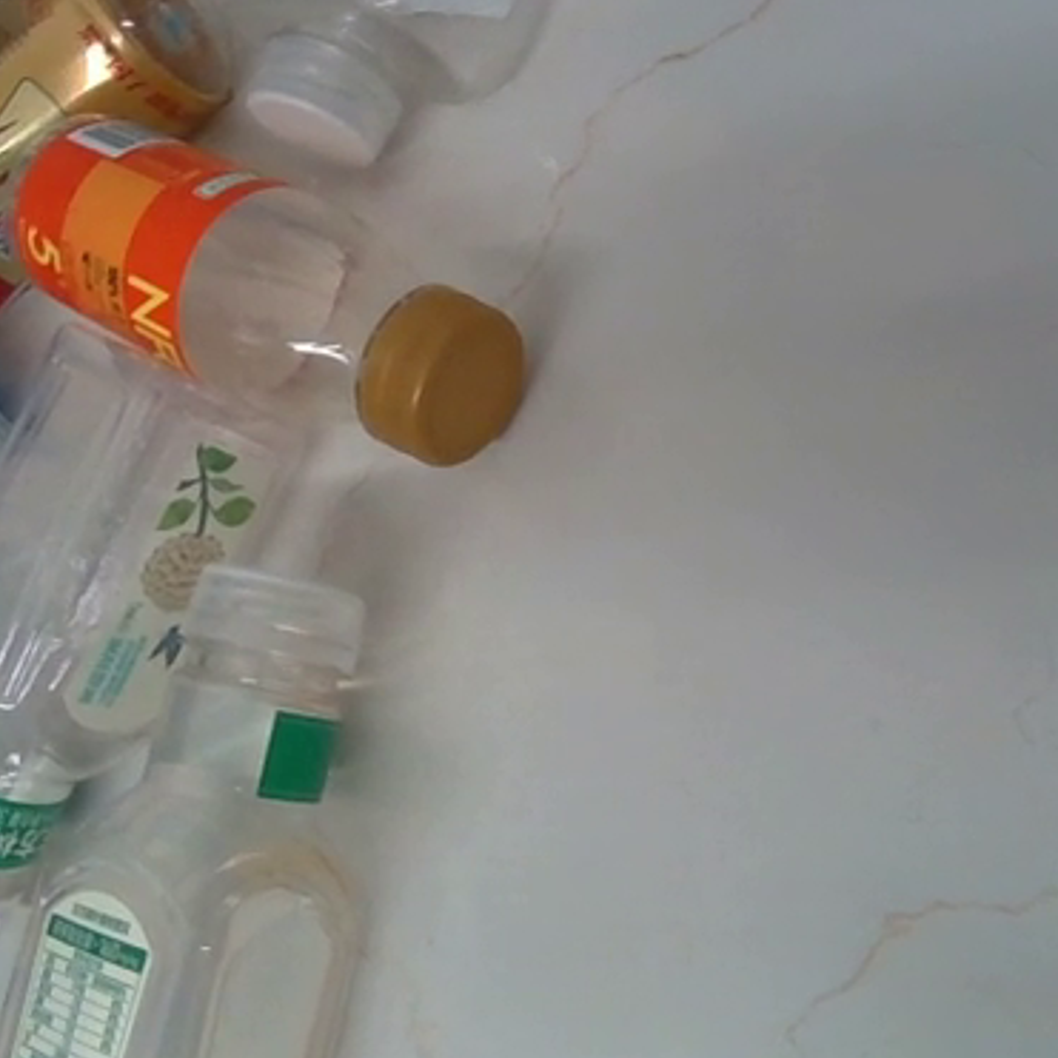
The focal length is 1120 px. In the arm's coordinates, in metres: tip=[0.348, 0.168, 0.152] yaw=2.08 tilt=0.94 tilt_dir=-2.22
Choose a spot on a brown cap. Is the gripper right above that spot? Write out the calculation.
Brown cap: pixel (443, 380)
Where the gripper would land: (888, 886)
Gap right in the picture: about -0.078 m
Gap up in the picture: about 0.106 m
Picture right, in the arm's axes = (cos(yaw), sin(yaw)) = (cos(2.08), sin(2.08)) = (-0.487, 0.873)
Picture up, in the arm's axes = (-sin(yaw), cos(yaw)) = (-0.873, -0.487)
Move = gap right * picture right + gap up * picture up = -0.078 * (-0.487, 0.873) + 0.106 * (-0.873, -0.487) = (-0.055, -0.120) m
Target = tip + move = (0.348, 0.168) + (-0.055, -0.120) = (0.293, 0.048) m
Length of the move = sqrt((-0.055)^2 + (-0.120)^2) = 0.132 m
Lined up (within 0.02 m)? 0.132 >= 0.02, so no
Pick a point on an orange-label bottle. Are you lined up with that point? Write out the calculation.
Orange-label bottle: pixel (118, 198)
Where the gripper would land: (888, 886)
Gap right in the picture: about -0.163 m
Gap up in the picture: about 0.165 m
Picture right, in the arm's axes = (cos(yaw), sin(yaw)) = (cos(2.08), sin(2.08)) = (-0.487, 0.873)
Picture up, in the arm's axes = (-sin(yaw), cos(yaw)) = (-0.873, -0.487)
Move = gap right * picture right + gap up * picture up = -0.163 * (-0.487, 0.873) + 0.165 * (-0.873, -0.487) = (-0.065, -0.223) m
Target = tip + move = (0.348, 0.168) + (-0.065, -0.223) = (0.283, -0.055) m
Length of the move = sqrt((-0.065)^2 + (-0.223)^2) = 0.232 m
Lined up (within 0.02 m)? 0.232 >= 0.02, so no
